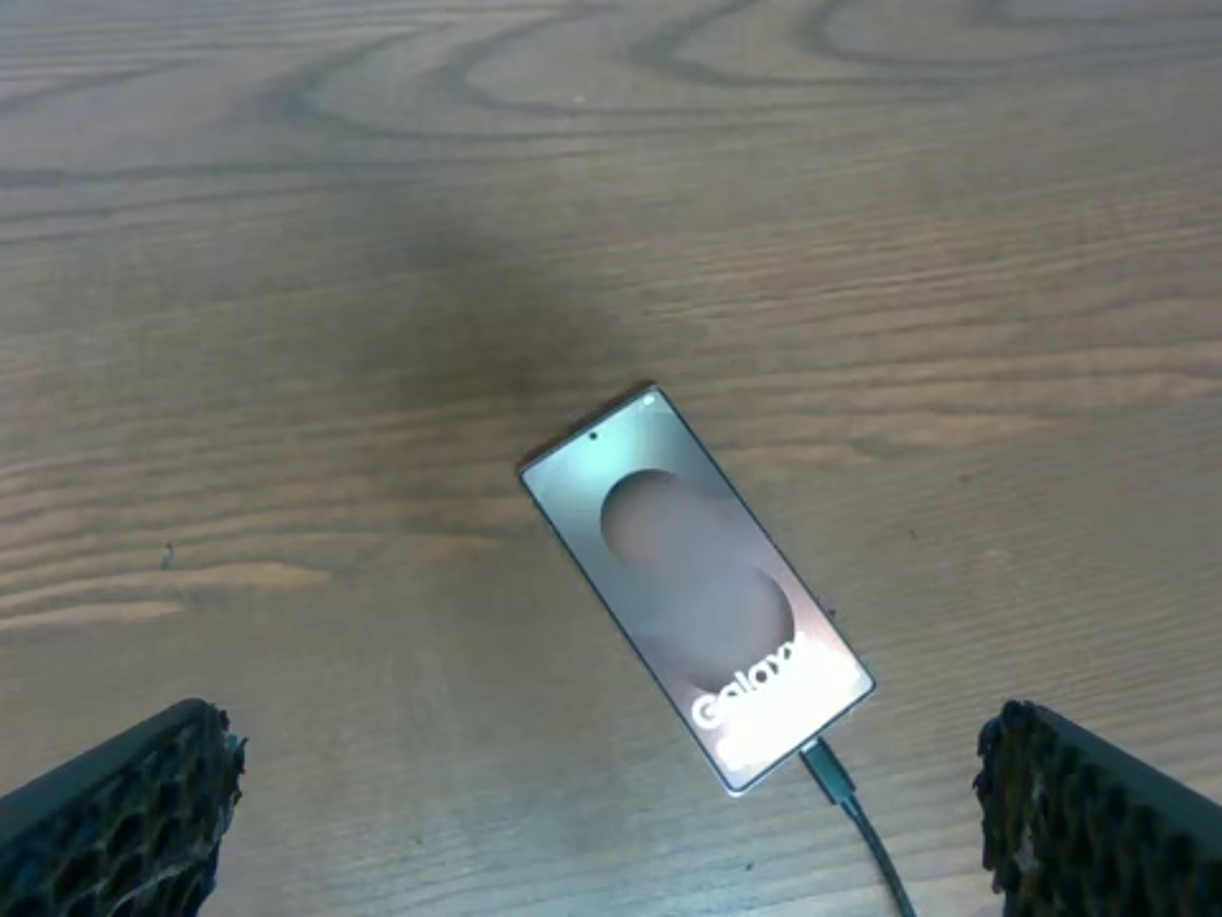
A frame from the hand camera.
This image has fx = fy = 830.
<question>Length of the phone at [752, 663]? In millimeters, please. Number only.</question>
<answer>163</answer>
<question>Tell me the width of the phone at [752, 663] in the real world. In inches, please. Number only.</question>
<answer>2.9</answer>
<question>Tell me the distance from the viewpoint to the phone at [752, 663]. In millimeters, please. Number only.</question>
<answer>344</answer>
